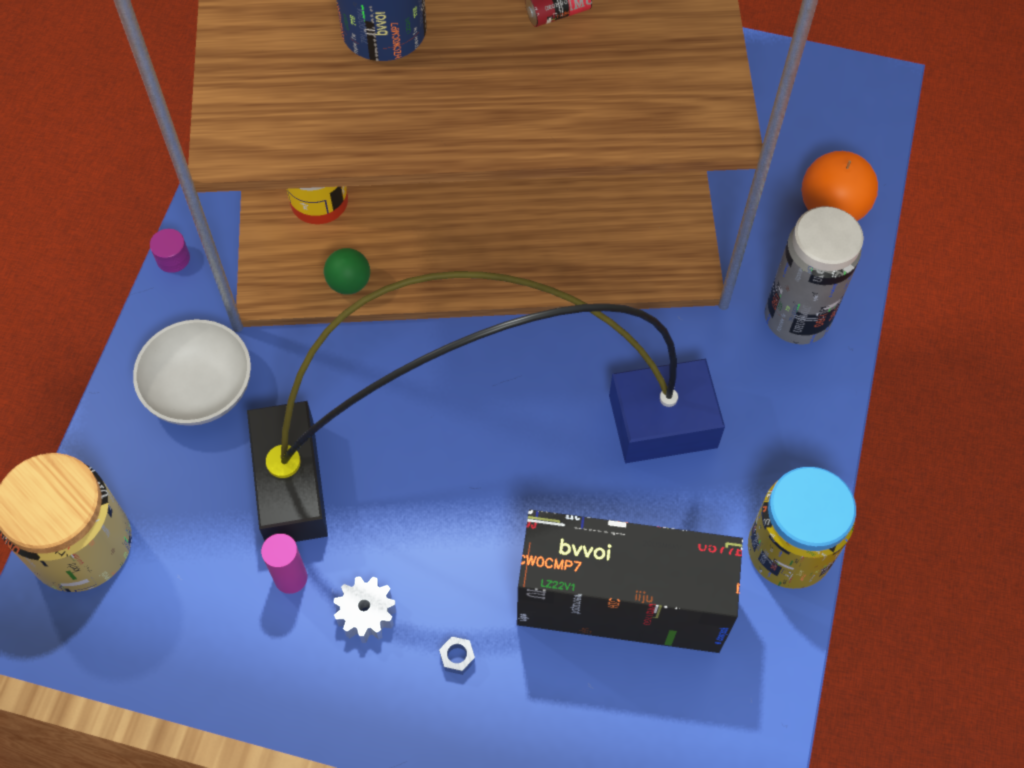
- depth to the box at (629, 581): 3.5 ft
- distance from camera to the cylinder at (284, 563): 3.6 ft
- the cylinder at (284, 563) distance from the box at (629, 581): 0.9 ft
